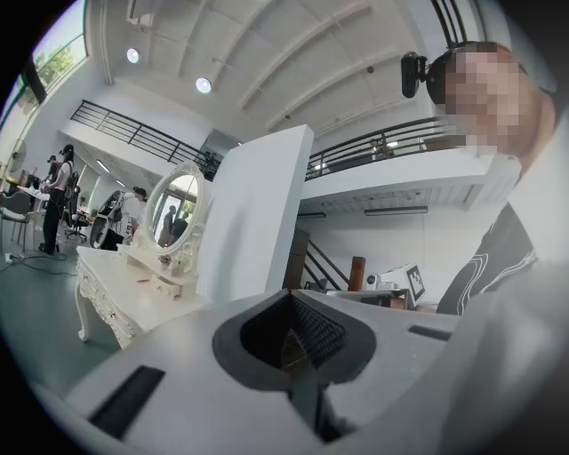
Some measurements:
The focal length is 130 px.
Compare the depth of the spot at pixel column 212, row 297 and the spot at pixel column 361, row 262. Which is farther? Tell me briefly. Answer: Probably the spot at pixel column 361, row 262.
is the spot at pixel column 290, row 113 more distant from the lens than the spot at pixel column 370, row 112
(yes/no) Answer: yes
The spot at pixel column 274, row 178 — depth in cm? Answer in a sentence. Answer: It's roughly 89 cm from the lens.
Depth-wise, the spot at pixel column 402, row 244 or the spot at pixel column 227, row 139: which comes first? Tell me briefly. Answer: the spot at pixel column 402, row 244
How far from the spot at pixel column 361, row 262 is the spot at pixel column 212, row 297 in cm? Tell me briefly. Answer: Roughly 178 cm in a straight line.
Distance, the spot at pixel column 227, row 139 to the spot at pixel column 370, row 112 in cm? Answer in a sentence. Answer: That's roughly 507 cm.
